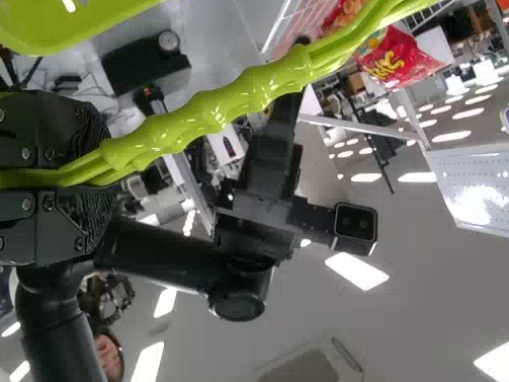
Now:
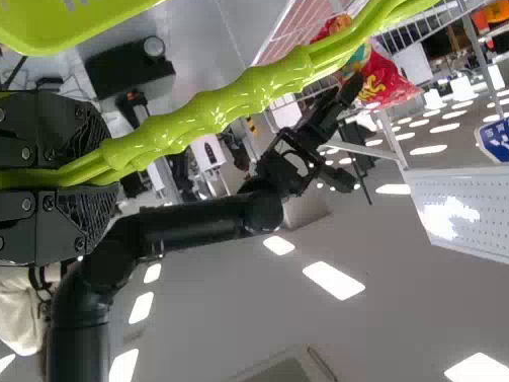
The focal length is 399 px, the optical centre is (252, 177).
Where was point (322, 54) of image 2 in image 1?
moved
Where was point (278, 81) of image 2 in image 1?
moved
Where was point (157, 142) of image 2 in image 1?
moved
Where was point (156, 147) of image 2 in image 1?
moved
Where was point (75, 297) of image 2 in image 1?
moved
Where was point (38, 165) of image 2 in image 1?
on the gripper
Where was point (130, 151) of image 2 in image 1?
moved
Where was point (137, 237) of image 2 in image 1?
moved
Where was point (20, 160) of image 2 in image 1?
on the gripper
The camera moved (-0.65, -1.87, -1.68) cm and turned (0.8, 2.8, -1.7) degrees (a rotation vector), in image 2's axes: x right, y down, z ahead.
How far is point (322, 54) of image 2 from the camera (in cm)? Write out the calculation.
Same point in image 1: it moved, so can't triangulate
Estimated depth: about 16.6 cm
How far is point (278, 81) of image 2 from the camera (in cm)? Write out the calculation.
Same point in image 1: it moved, so can't triangulate
Estimated depth: about 16.4 cm
